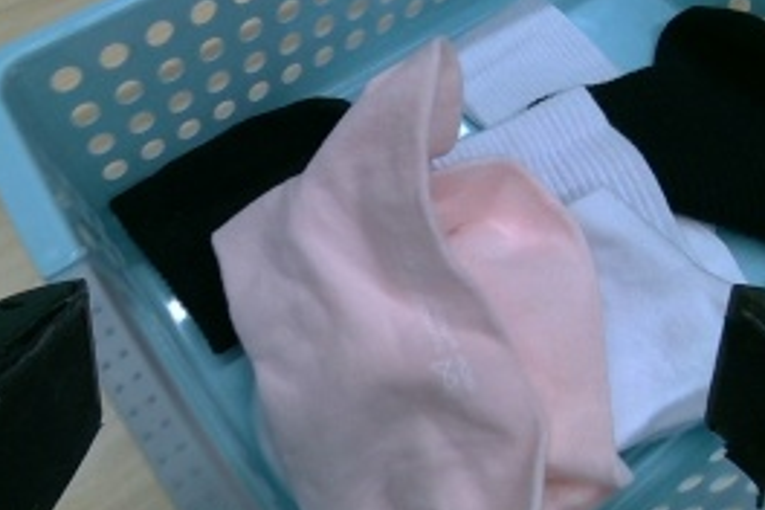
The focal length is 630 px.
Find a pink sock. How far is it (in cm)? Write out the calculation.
Pixel: (412, 343)
Edges: (276, 460), (583, 240)
Apparent size = √((583 − 276)² + (460 − 240)²) = 378 px
Actual size ≈ 11.8 cm
Depth = focal length × actual size / apparent size = 630 × 11.8 / 378 = 19.7 cm
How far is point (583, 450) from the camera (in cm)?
17.4
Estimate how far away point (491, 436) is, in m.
0.175
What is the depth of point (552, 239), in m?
0.201
